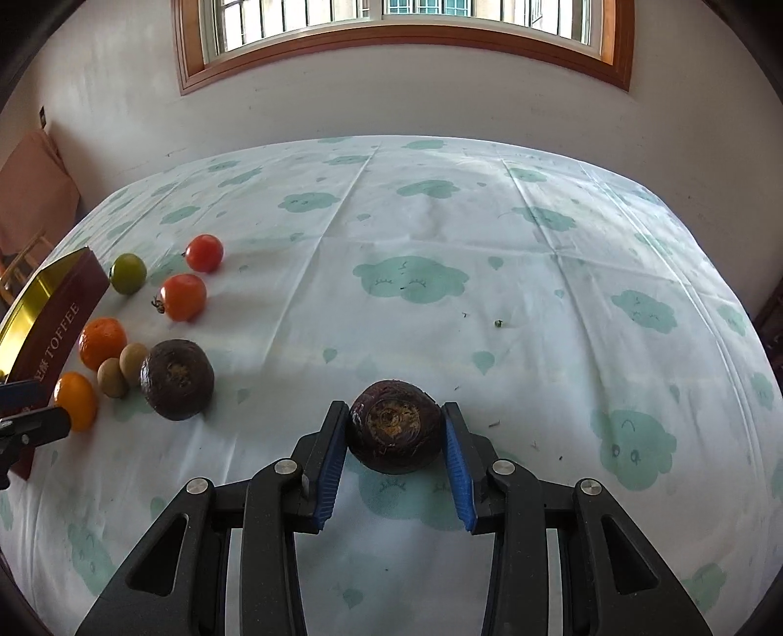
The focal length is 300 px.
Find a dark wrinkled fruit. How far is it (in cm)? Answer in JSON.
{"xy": [395, 427], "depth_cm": 10.4}
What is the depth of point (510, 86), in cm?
58.9
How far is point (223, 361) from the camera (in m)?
0.149
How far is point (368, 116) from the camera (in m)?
0.743
